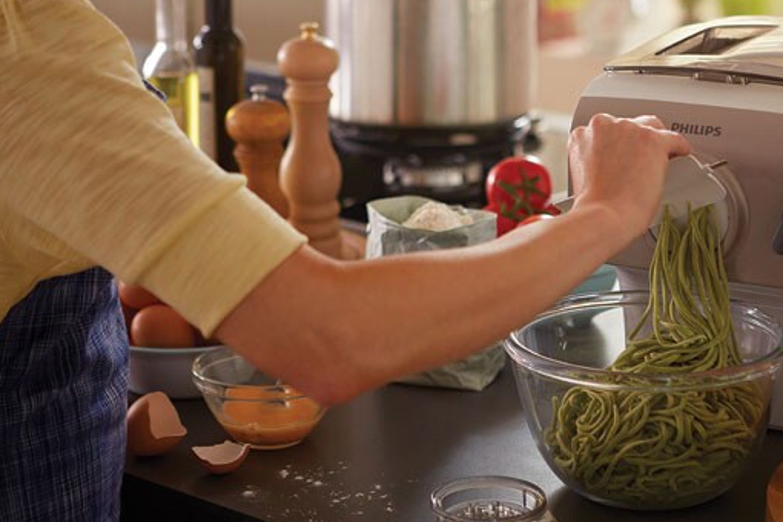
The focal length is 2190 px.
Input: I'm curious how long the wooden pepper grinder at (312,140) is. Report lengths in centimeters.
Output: 21.4 centimeters end to end.
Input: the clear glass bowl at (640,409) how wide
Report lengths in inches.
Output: About 7.5 inches, judging by the image.
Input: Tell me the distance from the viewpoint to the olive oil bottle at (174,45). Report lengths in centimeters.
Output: About 215.8 centimeters.
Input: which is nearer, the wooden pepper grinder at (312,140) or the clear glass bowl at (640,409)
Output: That would be the clear glass bowl.
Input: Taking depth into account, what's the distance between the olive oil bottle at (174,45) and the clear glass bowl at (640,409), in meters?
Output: About 0.761 meters.
